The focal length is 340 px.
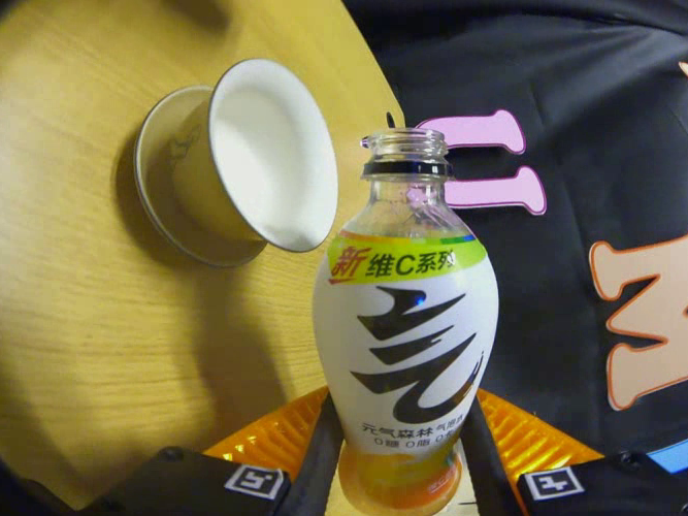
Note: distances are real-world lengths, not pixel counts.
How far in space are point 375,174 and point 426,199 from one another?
1.8cm

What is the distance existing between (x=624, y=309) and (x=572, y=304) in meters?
0.108

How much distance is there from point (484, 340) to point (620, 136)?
2.714 feet

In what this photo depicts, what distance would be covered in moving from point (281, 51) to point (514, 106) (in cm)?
67.5

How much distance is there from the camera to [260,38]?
23.9 cm

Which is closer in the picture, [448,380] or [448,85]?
[448,380]

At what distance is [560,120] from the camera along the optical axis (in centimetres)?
62.4

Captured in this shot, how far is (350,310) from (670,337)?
684 mm

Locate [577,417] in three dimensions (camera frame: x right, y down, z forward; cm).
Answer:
(43.1, 36.6, 45.1)

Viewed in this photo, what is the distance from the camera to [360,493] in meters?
0.120

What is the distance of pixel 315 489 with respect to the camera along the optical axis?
2.87 inches

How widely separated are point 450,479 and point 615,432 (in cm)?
61.9

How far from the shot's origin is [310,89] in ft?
1.110

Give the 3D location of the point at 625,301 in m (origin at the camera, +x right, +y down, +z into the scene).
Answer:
(0.516, 0.101, 0.444)

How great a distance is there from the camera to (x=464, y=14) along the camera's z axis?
23.83 inches

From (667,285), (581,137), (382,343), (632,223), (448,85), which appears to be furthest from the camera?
(448,85)

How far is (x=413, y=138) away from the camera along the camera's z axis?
0.094 m

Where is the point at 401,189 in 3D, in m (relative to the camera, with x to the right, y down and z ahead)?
(0.017, -0.023, 0.096)

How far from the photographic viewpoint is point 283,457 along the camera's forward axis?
3.36 inches

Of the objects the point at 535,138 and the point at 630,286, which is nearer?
the point at 630,286

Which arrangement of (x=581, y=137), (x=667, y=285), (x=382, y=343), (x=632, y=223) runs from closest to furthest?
(x=382, y=343) < (x=667, y=285) < (x=632, y=223) < (x=581, y=137)

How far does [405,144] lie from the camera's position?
0.309ft

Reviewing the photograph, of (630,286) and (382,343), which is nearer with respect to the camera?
(382,343)
